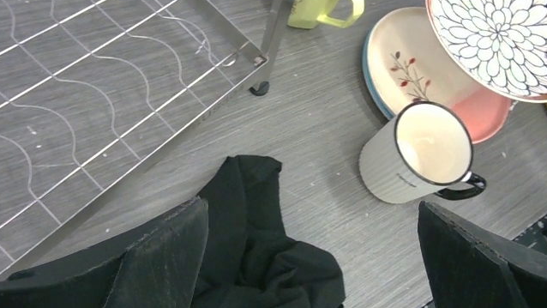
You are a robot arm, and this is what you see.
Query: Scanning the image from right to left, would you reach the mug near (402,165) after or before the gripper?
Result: before
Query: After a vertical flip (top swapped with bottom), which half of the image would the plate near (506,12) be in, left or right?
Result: right
